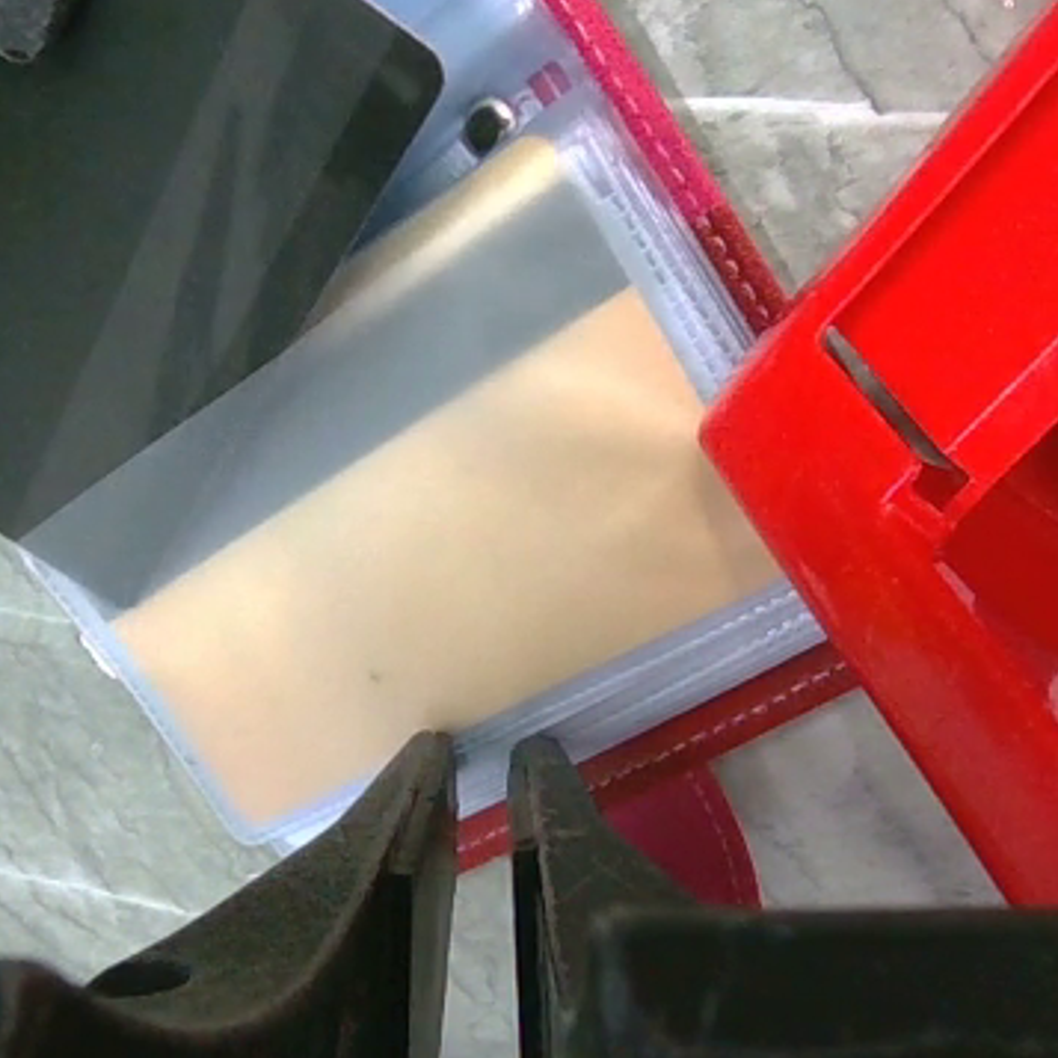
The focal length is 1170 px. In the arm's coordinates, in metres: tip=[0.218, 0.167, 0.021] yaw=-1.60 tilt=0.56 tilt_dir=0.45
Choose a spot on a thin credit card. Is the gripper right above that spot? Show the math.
Thin credit card: pixel (42, 256)
Where the gripper would land: (504, 742)
Offset right in the picture ≈ -0.048 m
Offset up in the picture ≈ 0.060 m
Picture right, in the arm's axes = (cos(yaw), sin(yaw)) = (cos(-1.60), sin(-1.60)) = (-0.029, -1.000)
Picture up, in the arm's axes = (-sin(yaw), cos(yaw)) = (1.000, -0.029)
Move = offset right × picture right + offset up × picture up = -0.048 × (-0.029, -1.000) + 0.060 × (1.000, -0.029) = (0.061, 0.046) m
Goal = tip + move = (0.218, 0.167) + (0.061, 0.046) = (0.279, 0.213) m
Length of the move = √(0.061² + 0.046²) = 0.076 m
Lined up (within 0.02 m)? 0.076 ≥ 0.02, so no
